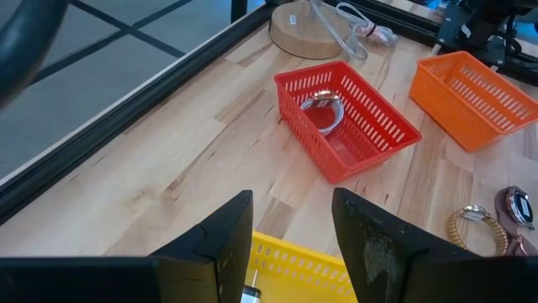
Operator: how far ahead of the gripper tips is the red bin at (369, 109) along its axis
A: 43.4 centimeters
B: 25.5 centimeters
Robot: B
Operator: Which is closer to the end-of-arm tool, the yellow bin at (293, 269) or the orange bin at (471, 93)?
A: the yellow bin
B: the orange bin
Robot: A
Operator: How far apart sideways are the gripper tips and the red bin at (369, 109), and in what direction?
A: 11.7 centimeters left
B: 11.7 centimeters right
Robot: B
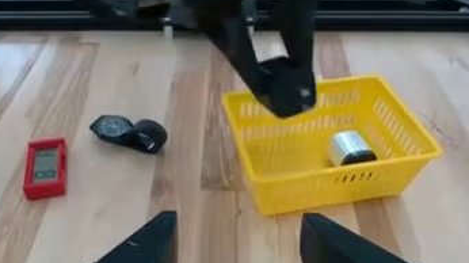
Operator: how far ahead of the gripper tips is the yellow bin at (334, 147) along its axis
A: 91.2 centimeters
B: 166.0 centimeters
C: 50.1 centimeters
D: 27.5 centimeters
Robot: D
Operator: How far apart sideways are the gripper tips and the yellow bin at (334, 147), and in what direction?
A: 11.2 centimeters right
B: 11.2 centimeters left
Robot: A
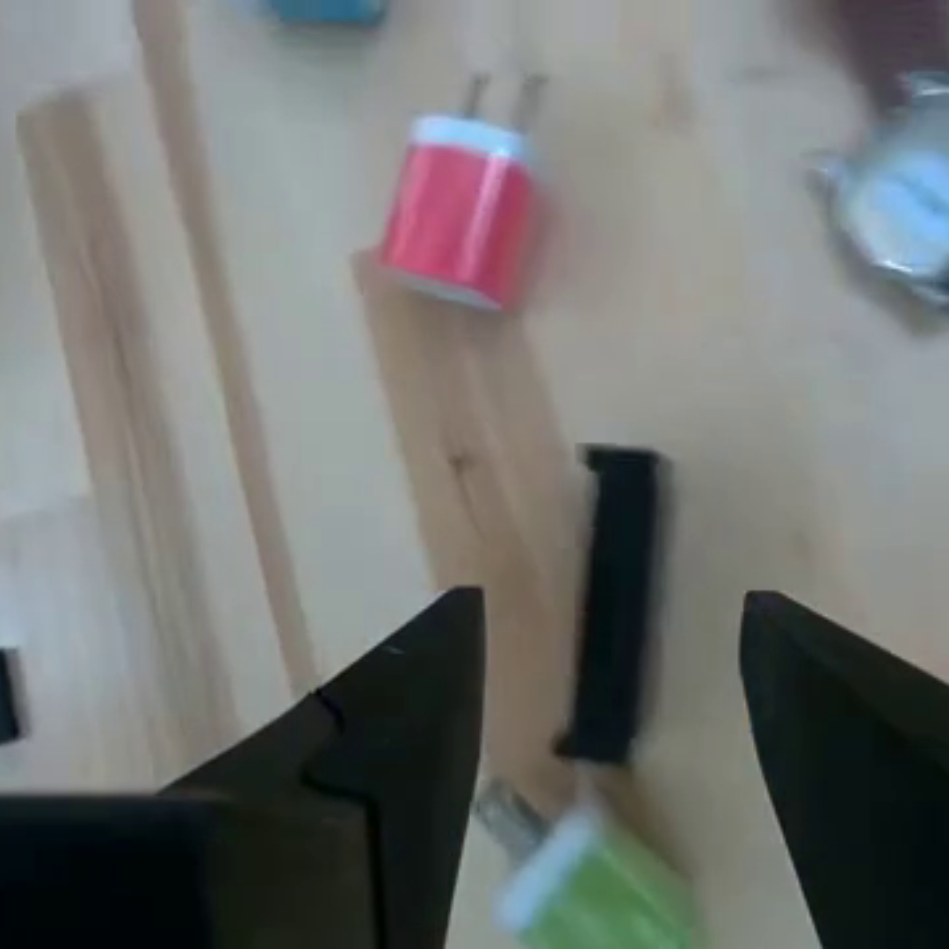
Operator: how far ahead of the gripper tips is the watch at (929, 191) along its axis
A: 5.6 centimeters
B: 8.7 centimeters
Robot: B
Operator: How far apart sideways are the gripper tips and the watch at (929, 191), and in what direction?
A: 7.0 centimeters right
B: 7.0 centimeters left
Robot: A
